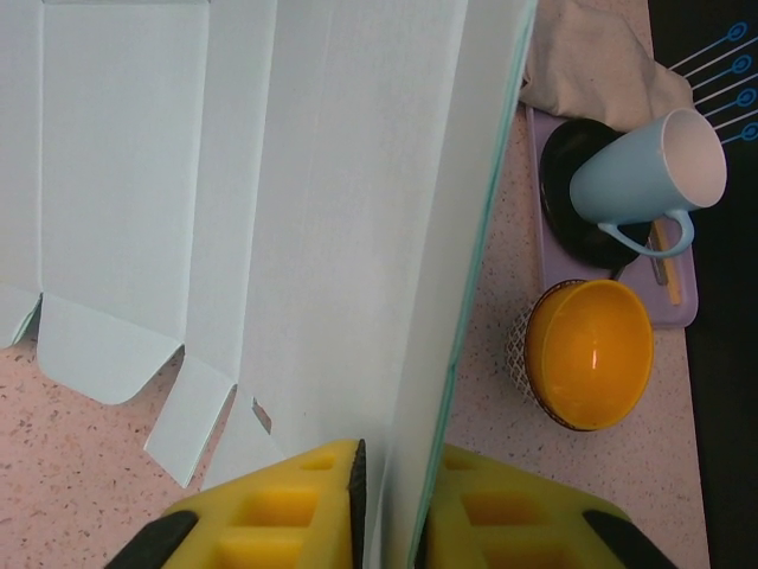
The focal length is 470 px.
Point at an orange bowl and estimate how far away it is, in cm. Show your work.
Position in the image: (588, 346)
Edges: (589, 281), (589, 429)
Apparent size = 429 - 281 = 148 px
Real size ≈ 10.9 cm
Distance from the camera = focal length · real size / apparent size = 470 · 10.9 / 148 = 34.6 cm
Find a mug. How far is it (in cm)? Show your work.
Position in the image: (665, 168)
Edges: (609, 144), (704, 207)
Apparent size = √((704 - 609)² + (207 - 144)²) = 114 px
Real size ≈ 9.2 cm
Distance from the camera = focal length · real size / apparent size = 470 · 9.2 / 114 = 37.9 cm
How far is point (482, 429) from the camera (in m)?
0.380
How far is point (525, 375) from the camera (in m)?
0.332
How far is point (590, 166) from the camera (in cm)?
42.4
